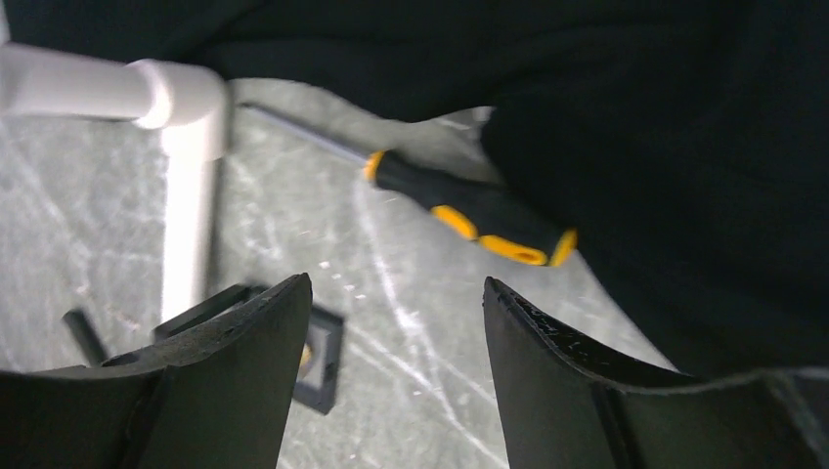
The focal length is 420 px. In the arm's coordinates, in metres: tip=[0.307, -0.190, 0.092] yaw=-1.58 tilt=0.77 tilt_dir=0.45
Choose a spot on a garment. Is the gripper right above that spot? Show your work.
Garment: pixel (654, 137)
Spot straight below the gripper: (462, 241)
Gap right in the image ≈ 0.081 m
Gap up in the image ≈ 0.053 m
Image right, in the arm's axes = (cos(yaw), sin(yaw)) = (cos(-1.58), sin(-1.58)) = (-0.009, -1.000)
Image up, in the arm's axes = (-sin(yaw), cos(yaw)) = (1.000, -0.009)
Move = gap right × image right + gap up × image up = 0.081 × (-0.009, -1.000) + 0.053 × (1.000, -0.009) = (0.052, -0.081) m
New position = tip + move = (0.307, -0.190) + (0.052, -0.081) = (0.359, -0.271) m
Length of the move = √(0.052² + (-0.081)²) = 0.096 m
Lined up (within 0.02 m)? 0.096 ≥ 0.02, so no
